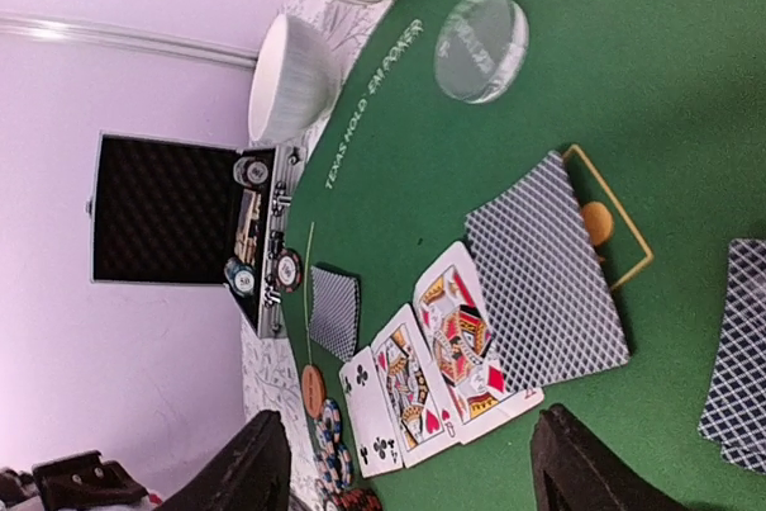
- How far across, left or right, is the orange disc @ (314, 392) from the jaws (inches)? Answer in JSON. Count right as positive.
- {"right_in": -3.2}
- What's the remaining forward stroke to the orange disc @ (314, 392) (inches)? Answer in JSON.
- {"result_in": 7.4}
